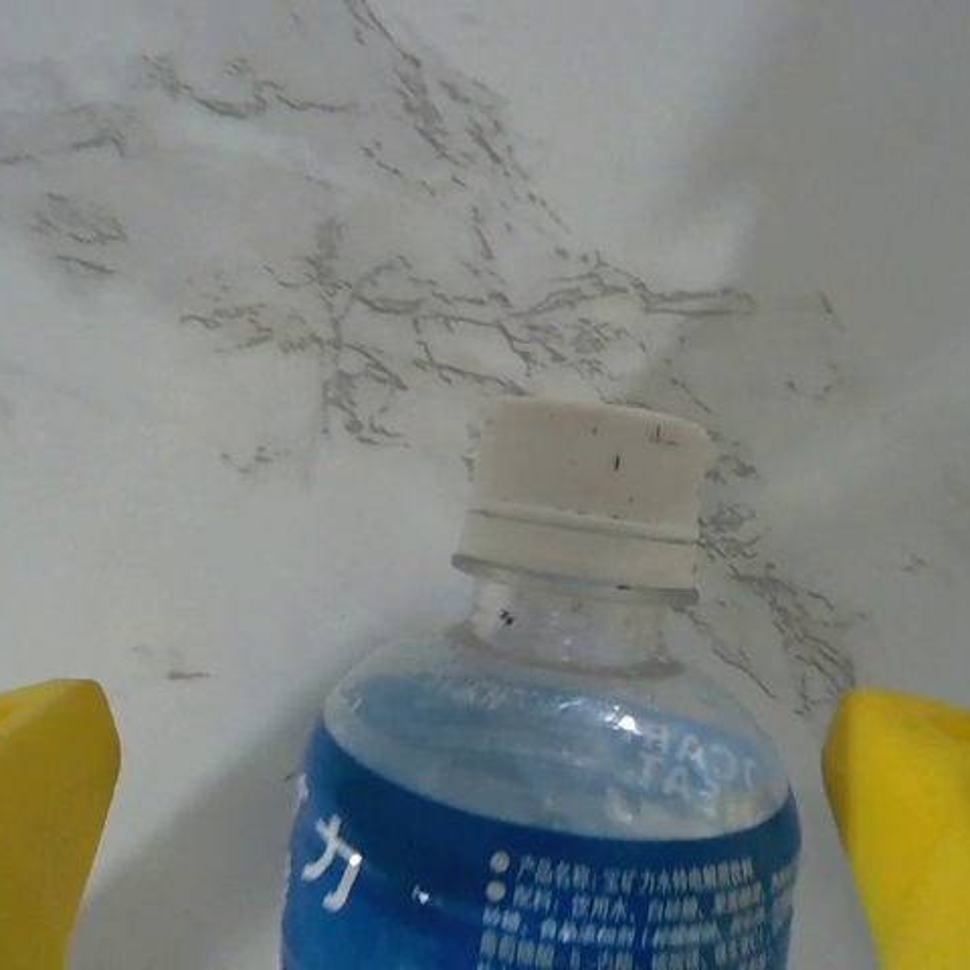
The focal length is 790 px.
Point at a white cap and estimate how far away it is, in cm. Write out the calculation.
Position in the image: (583, 494)
Endpoints: (473, 481), (699, 505)
Apparent size = √((699 - 473)² + (505 - 481)²) = 227 px
Real size ≈ 2.8 cm
Depth = focal length × real size / apparent size = 790 × 2.8 / 227 = 9.7 cm
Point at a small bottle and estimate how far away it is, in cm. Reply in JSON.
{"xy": [534, 793], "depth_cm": 7.9}
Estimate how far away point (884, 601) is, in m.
0.148
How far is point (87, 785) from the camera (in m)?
0.090
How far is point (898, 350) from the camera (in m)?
0.148
